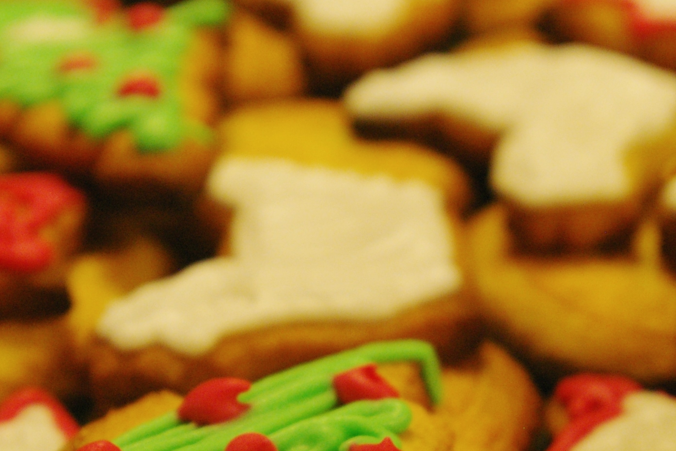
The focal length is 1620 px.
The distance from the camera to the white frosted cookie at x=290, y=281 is two hundred fifty-two millimetres.
